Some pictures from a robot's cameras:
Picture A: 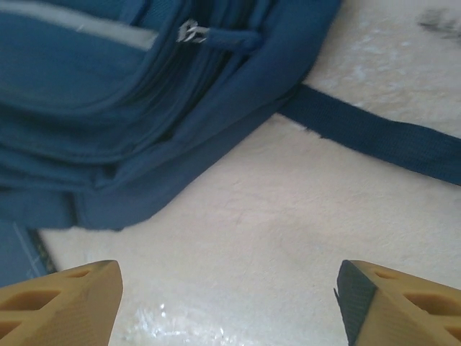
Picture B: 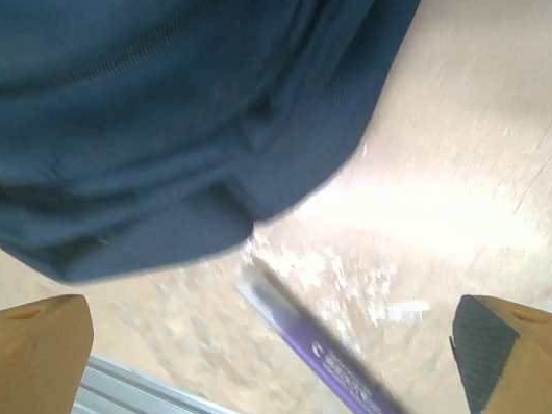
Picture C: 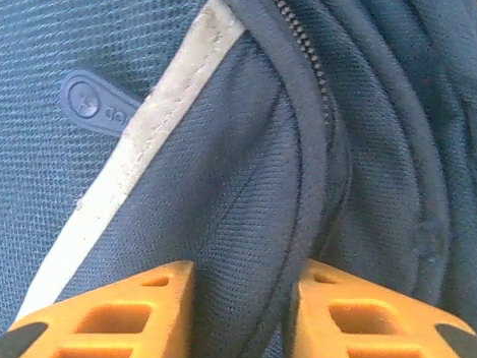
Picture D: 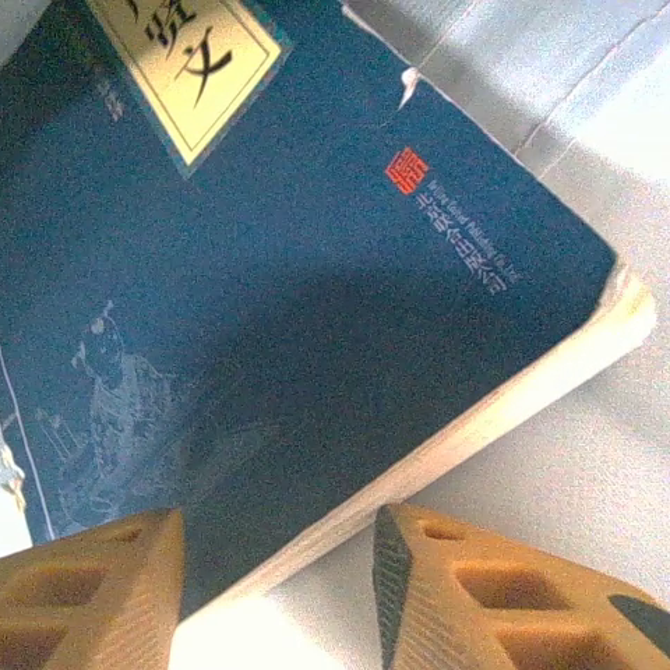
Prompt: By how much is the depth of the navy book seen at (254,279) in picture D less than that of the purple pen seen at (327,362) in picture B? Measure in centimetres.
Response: 10.4

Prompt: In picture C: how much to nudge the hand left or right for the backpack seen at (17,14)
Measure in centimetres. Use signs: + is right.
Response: -5.1

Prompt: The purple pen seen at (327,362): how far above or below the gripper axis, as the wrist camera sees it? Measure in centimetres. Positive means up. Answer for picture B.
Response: -10.4

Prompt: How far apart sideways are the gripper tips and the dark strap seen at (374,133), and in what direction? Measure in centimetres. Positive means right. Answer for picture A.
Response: 8.1

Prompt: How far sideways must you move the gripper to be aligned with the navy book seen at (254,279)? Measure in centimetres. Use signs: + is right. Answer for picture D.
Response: -0.7

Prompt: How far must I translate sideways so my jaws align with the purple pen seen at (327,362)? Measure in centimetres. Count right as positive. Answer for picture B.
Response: 2.5

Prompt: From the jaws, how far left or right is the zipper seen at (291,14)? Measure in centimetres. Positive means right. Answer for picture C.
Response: 1.0

